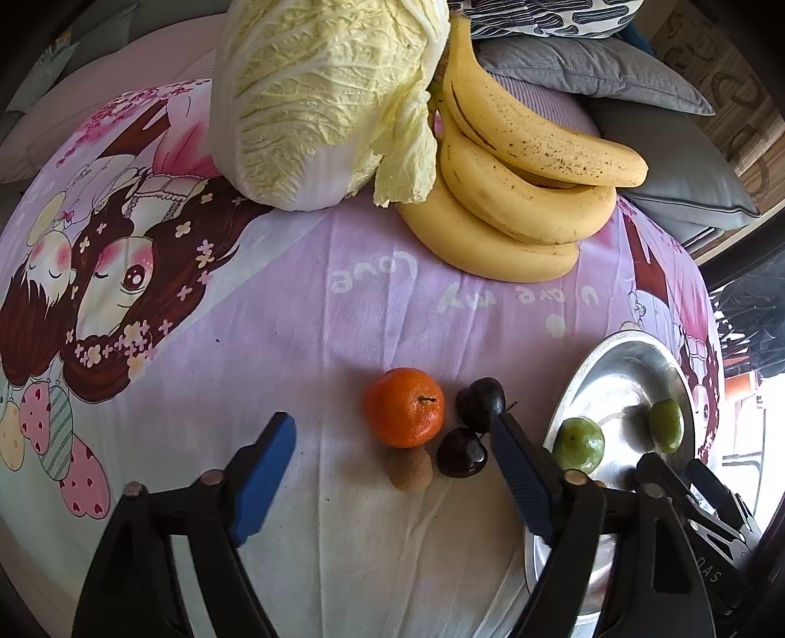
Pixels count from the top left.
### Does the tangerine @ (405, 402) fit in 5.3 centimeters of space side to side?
yes

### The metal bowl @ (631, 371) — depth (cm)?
20.1 centimeters

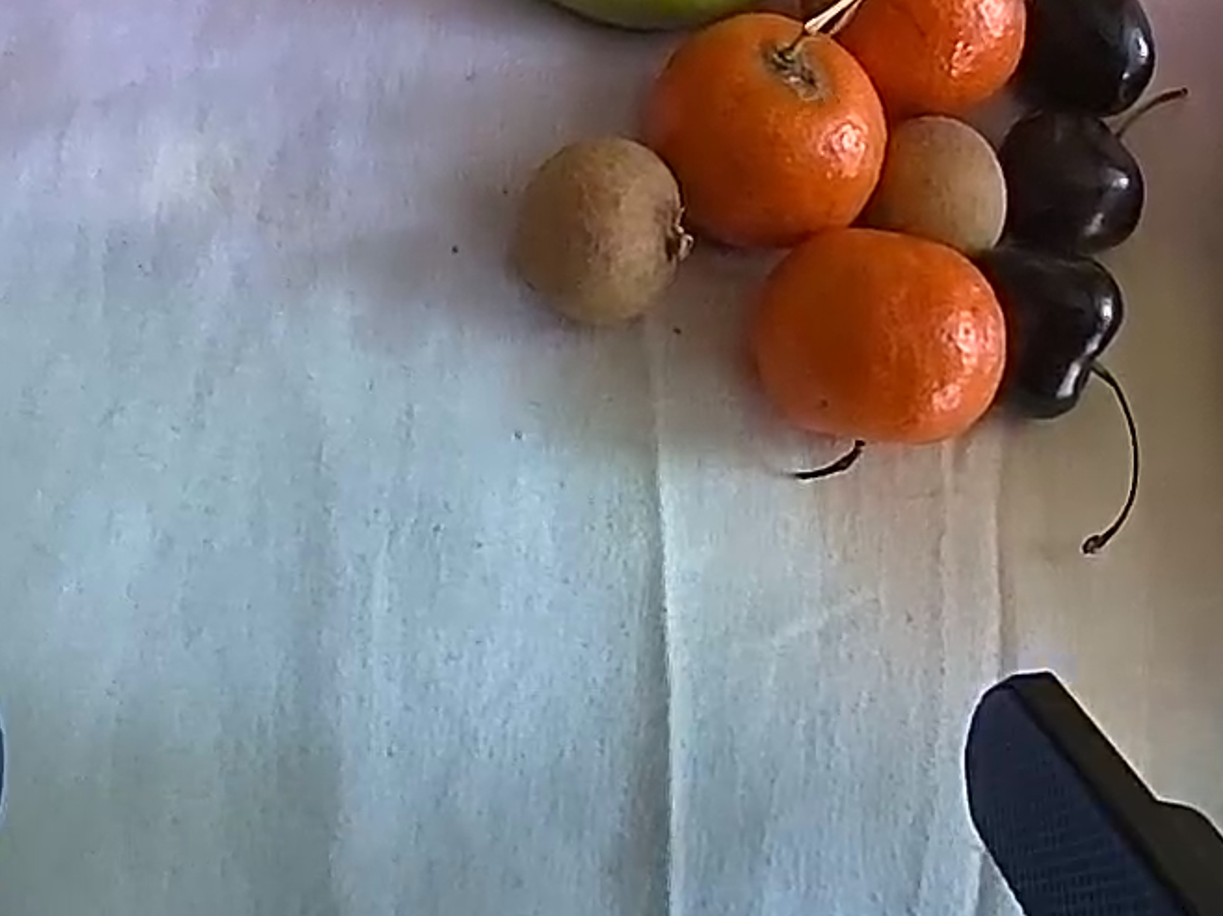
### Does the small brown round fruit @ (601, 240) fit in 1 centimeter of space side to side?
no

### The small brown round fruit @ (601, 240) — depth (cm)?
15.8 centimeters

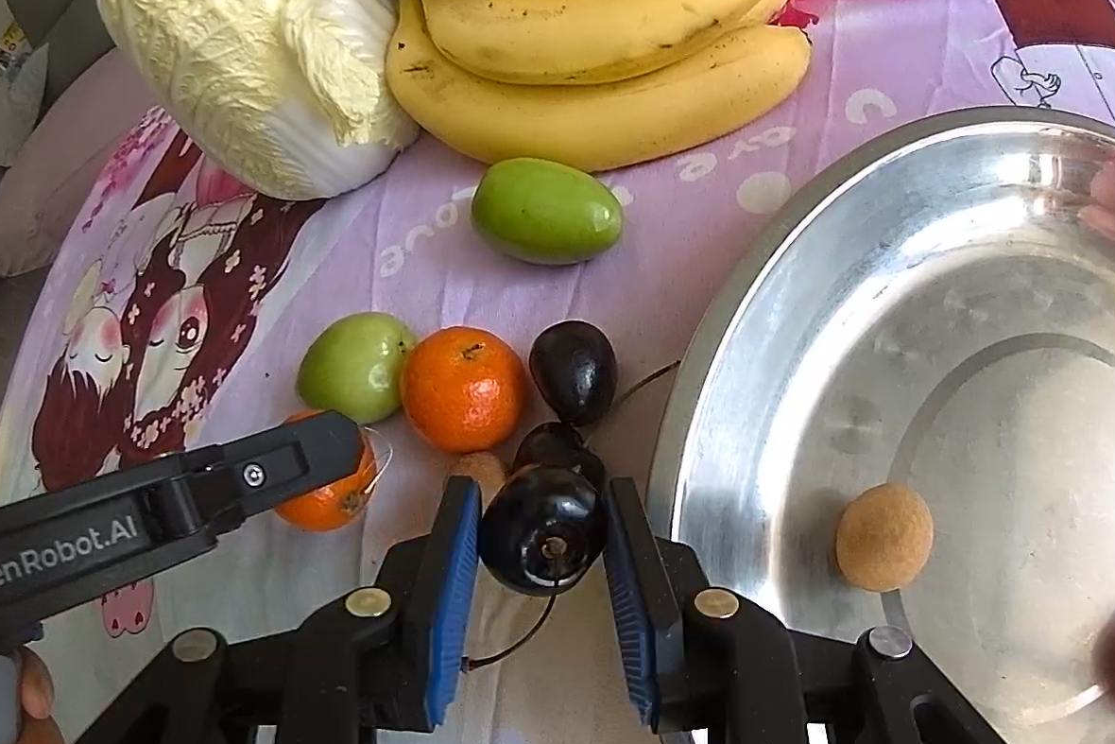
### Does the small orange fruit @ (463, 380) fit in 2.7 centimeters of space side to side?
no

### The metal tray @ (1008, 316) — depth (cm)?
13.5 centimeters

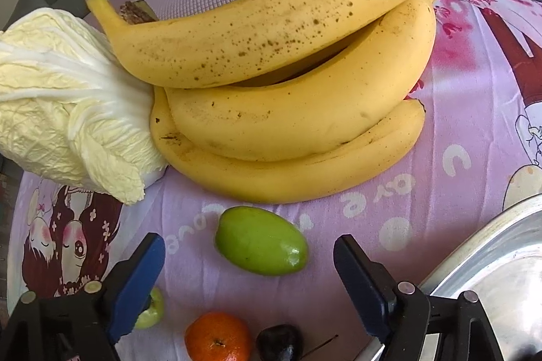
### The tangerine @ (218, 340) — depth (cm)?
11.4 centimeters

